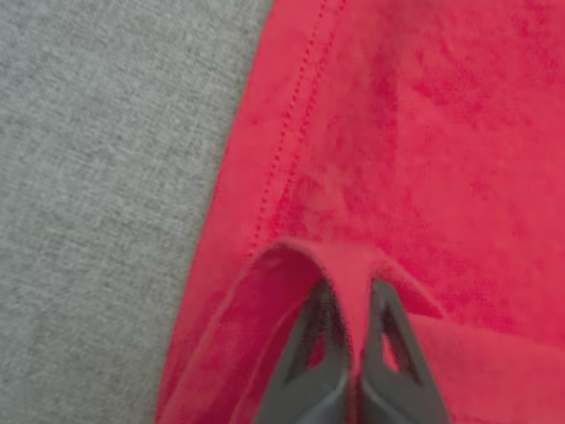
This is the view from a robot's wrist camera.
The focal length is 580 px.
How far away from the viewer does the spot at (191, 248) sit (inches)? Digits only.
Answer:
5.2
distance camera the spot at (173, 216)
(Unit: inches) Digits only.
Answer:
5.2
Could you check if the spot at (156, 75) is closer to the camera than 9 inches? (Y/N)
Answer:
Y
